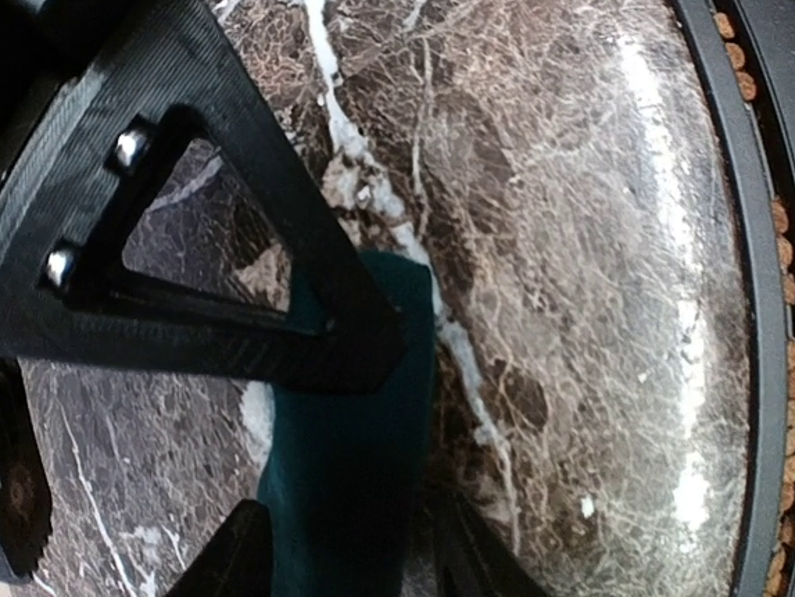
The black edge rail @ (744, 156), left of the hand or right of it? right
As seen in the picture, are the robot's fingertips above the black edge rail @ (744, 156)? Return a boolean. false
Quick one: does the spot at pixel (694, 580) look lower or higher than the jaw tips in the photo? lower
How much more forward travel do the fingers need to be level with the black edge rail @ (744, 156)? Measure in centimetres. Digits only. 2
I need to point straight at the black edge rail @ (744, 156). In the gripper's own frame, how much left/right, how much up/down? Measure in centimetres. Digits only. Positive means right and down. 9, -7
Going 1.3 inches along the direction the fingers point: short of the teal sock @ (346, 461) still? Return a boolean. false
